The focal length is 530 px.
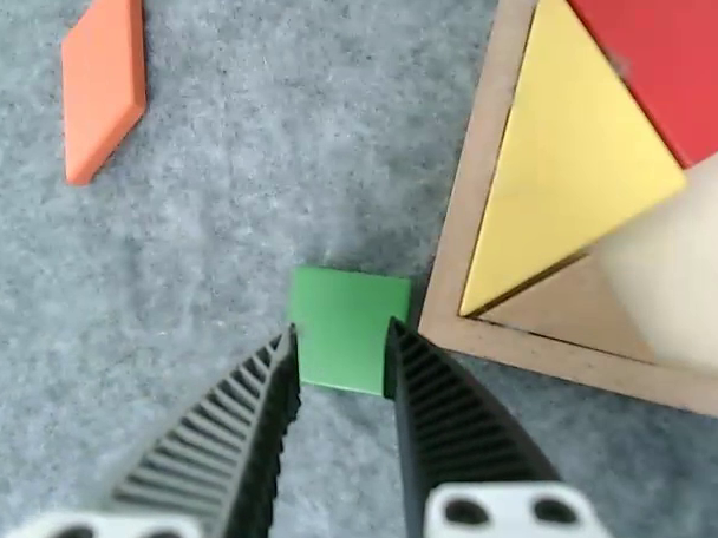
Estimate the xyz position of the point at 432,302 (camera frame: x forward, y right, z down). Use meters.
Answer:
(0.153, 0.021, 0.010)

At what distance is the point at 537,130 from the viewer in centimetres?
14.9

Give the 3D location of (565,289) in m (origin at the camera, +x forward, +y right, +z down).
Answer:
(0.146, 0.056, 0.006)

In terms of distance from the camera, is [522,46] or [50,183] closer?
[522,46]

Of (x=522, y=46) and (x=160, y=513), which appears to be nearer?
(x=160, y=513)

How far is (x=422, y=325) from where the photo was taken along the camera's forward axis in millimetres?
154

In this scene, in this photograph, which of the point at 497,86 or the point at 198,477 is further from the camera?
the point at 497,86

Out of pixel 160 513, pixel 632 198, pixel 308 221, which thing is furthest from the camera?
pixel 308 221

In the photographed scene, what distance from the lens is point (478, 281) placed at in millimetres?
150

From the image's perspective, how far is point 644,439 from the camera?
0.500 feet

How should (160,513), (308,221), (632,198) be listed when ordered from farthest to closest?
(308,221), (632,198), (160,513)

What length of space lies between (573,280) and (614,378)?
28 mm

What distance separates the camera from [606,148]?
0.146 m

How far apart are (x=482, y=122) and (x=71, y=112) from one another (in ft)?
0.424

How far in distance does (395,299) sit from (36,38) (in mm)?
155

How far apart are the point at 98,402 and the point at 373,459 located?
0.095 meters

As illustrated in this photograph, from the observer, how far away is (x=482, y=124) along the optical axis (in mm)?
154

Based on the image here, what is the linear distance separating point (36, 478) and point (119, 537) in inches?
5.73

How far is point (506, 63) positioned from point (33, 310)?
0.174 m

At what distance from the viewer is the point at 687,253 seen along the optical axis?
0.469ft

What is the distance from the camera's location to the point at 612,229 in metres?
0.145

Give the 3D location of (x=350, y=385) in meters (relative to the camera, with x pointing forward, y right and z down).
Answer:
(0.155, -0.003, 0.034)

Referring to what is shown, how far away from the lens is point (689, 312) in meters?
0.144
